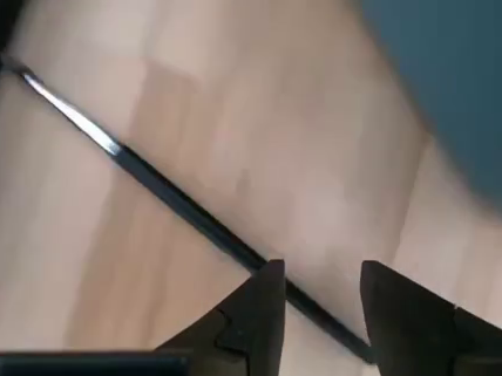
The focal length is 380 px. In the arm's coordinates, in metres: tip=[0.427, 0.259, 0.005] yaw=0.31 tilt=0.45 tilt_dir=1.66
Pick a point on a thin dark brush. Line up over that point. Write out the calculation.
Thin dark brush: pixel (147, 182)
Where the gripper would land: (318, 277)
Offset right in the image ≈ -0.052 m
Offset up in the image ≈ 0.029 m
Image right, in the arm's axes = (cos(yaw), sin(yaw)) = (cos(0.31), sin(0.31)) = (0.952, 0.305)
Image up, in the arm's axes = (-sin(yaw), cos(yaw)) = (-0.305, 0.952)
Move = offset right × image right + offset up × image up = -0.052 × (0.952, 0.305) + 0.029 × (-0.305, 0.952) = (-0.058, 0.012) m
Target = tip + move = (0.427, 0.259) + (-0.058, 0.012) = (0.369, 0.271) m
Length of the move = √((-0.058)² + 0.012²) = 0.059 m
Already lined up (within 0.02 m)? 0.059 ≥ 0.02, so no
